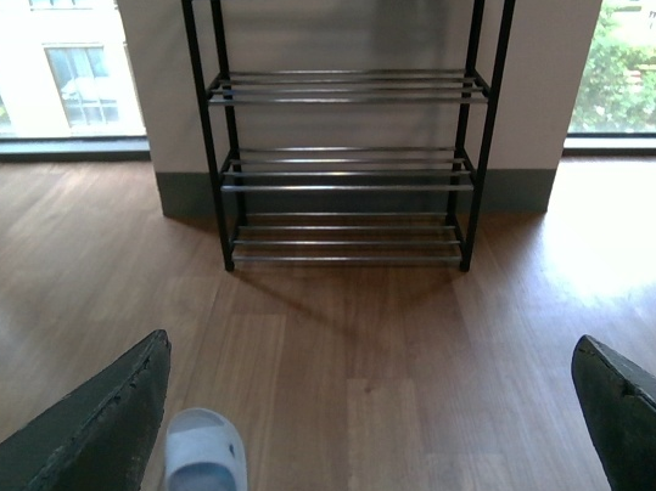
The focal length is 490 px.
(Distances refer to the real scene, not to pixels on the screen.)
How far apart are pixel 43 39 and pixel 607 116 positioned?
1.583 meters

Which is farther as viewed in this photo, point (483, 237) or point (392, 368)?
point (483, 237)

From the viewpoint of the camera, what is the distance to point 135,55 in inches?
37.20

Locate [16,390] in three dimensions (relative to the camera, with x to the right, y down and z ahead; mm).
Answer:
(-475, 222, 740)

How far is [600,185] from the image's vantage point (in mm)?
1247

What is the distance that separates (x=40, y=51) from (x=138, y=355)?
1.561 metres

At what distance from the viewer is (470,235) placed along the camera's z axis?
0.929 metres

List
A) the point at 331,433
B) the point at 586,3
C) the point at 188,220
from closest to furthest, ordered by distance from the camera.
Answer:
the point at 331,433 < the point at 586,3 < the point at 188,220

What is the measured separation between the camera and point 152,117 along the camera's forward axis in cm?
102.3

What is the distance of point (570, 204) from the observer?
1.173 m

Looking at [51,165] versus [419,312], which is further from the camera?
[51,165]

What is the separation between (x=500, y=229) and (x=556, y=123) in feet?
0.833

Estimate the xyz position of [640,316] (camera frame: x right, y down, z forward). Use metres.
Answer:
(0.556, 0.127, 0.850)

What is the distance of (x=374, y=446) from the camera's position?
657 millimetres

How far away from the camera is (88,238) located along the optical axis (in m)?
1.104

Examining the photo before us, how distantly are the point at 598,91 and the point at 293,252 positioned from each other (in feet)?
3.158

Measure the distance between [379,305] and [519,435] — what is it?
12.46 inches

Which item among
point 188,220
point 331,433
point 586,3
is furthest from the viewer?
point 188,220

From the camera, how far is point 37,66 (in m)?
1.352

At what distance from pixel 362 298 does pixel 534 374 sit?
31.6 cm

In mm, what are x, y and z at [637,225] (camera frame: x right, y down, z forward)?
(707, -46, 1092)

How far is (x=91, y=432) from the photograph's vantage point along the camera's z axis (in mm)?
71

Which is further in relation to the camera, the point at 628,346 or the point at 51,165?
the point at 51,165
